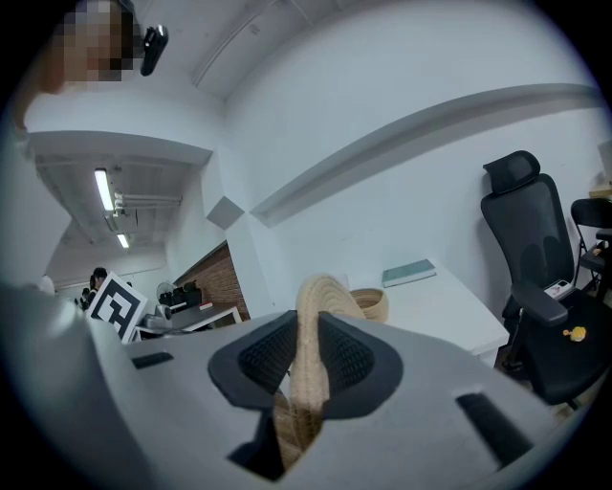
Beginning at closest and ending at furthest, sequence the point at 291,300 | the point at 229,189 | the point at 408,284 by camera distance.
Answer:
1. the point at 408,284
2. the point at 229,189
3. the point at 291,300

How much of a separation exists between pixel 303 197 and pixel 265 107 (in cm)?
87.4

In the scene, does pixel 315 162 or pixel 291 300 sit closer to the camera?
pixel 315 162

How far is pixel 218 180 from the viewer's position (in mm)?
1003

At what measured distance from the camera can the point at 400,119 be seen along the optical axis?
1.664ft

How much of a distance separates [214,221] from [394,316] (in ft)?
4.755

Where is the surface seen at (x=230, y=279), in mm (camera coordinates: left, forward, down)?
(980, 1702, 519)

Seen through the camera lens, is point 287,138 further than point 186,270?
No

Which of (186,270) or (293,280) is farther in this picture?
(186,270)

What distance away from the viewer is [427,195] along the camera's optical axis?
615 millimetres

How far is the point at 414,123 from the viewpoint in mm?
545

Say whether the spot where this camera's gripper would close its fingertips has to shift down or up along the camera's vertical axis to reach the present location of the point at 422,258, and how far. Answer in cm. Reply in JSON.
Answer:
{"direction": "down", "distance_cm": 5.1}

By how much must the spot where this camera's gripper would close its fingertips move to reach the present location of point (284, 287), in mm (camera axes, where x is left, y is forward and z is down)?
(173, 1015, 332)

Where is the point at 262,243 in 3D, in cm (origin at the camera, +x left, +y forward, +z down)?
(34.7, 110.0, 3.0)

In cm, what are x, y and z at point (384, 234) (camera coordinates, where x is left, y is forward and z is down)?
(-44.1, 75.6, -2.7)

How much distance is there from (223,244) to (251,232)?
724 mm

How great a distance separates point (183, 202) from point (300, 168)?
2.773m

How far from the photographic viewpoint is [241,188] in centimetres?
109.5

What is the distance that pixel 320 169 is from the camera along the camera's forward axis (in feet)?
2.746

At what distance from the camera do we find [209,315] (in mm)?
1180

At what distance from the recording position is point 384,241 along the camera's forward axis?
2.491 ft

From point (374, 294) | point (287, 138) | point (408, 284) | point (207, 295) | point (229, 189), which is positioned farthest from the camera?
point (207, 295)

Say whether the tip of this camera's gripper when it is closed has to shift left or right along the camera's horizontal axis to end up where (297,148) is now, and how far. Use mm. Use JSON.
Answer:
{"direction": "left", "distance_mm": 49}

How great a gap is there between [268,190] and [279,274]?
25.29 inches

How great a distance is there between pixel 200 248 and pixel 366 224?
2.191m

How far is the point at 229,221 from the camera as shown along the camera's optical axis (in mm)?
1179

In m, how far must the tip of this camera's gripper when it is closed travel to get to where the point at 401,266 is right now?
0.807
